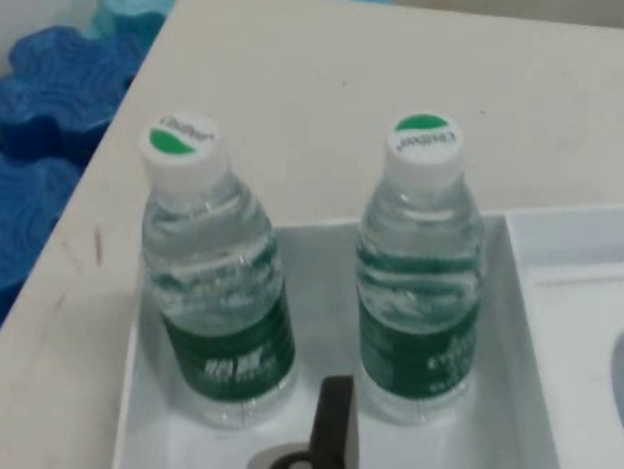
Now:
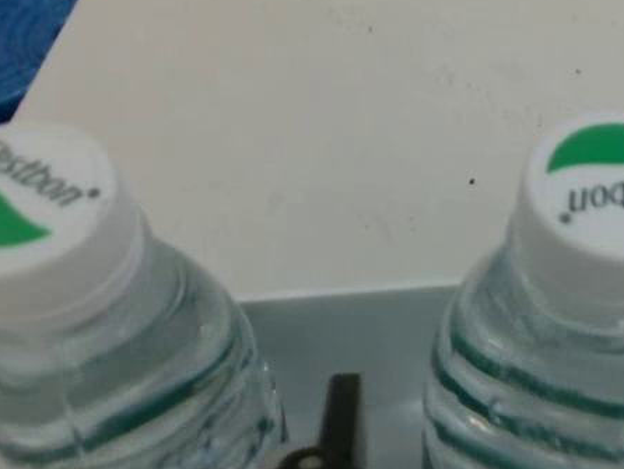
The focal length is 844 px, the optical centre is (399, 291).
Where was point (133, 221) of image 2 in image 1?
[223, 151]
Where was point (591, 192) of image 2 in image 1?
[409, 138]
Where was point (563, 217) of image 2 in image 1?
[398, 148]
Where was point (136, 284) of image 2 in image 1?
[222, 180]
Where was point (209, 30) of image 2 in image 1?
[235, 81]
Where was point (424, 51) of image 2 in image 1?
[383, 97]
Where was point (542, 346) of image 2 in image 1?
[401, 215]
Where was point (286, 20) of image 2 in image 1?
[288, 75]
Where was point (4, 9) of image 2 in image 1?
[89, 65]
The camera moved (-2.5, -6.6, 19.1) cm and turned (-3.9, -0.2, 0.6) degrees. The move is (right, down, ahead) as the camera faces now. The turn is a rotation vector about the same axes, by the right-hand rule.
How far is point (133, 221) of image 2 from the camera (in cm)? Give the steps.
Same point in image 1: (223, 151)
Lens distortion: small
Without the rotation = (223, 151) rotated by (3.9, 0.2, -0.6) degrees = (222, 93)
Disparity in y = 93 - 221 = -128 px
Pixels from centre = 93 - 291 = -198 px
Depth = (focal length × move down - pixels from centre × move ahead) / disparity = (844 × (-6.6) - (-198) × 19.1) / (-128) = (-5570.4 - (-3781.8)) / (-128) = -1788.6 / (-128) = 14.0 cm
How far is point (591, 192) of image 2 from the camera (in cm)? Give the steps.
Same point in image 1: (409, 138)
Lens distortion: small
Without the rotation = (409, 138) rotated by (3.9, 0.2, -0.6) degrees = (410, 78)
Disparity in x = 410 - 591 = -181 px
Pixels from centre = 410 - 399 = 11 px
Depth = (focal length × move right - pixels from centre × move ahead) / disparity = (844 × (-2.5) - 11 × 19.1) / (-181) = (-2110 - 210.1) / (-181) = -2320.1 / (-181) = 12.8 cm
